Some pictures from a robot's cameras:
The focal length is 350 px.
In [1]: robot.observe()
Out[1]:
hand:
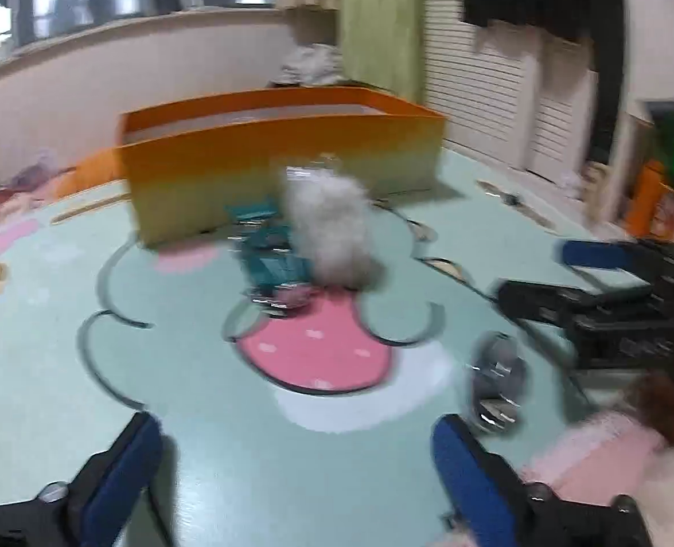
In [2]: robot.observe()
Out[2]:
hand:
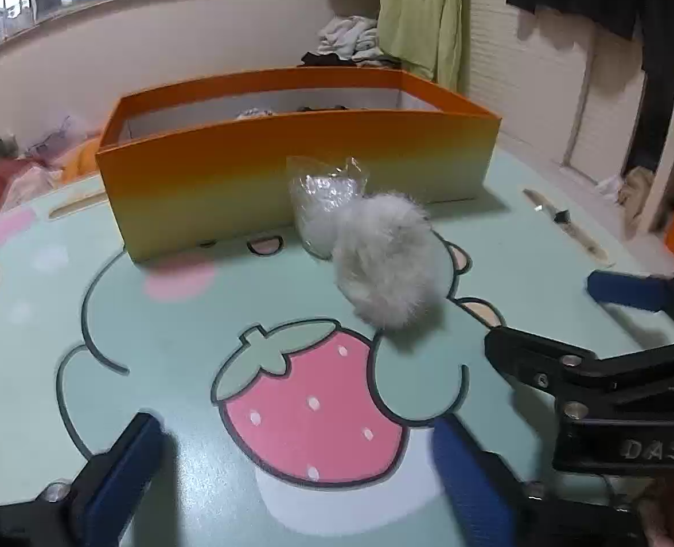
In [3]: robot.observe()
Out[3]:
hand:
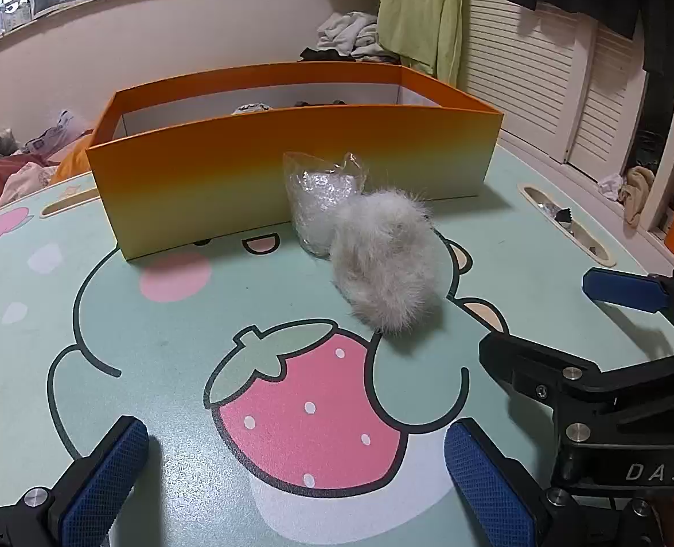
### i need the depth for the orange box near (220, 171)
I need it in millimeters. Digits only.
154

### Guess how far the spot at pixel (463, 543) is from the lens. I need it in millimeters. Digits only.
84

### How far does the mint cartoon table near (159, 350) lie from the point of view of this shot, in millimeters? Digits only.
127

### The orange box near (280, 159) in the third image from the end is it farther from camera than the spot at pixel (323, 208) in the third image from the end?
Yes.

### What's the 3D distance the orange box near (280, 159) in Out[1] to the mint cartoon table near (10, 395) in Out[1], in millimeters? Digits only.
195

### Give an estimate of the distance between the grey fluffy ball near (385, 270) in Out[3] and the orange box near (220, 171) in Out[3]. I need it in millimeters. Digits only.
89

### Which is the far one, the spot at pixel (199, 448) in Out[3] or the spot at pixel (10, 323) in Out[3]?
spot at pixel (10, 323) in Out[3]

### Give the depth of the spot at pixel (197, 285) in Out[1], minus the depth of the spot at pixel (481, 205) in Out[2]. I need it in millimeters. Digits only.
-70

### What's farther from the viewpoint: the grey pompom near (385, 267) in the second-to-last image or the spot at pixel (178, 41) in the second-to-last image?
spot at pixel (178, 41) in the second-to-last image

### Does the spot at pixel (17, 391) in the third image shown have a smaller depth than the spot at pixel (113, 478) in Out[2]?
No.

